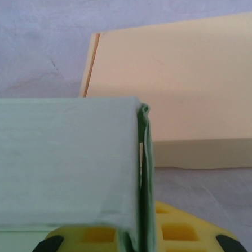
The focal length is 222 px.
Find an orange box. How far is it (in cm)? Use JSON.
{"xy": [199, 87], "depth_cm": 13.4}
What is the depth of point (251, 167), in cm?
14.7
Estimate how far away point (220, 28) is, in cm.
15.4
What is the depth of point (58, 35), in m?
0.261
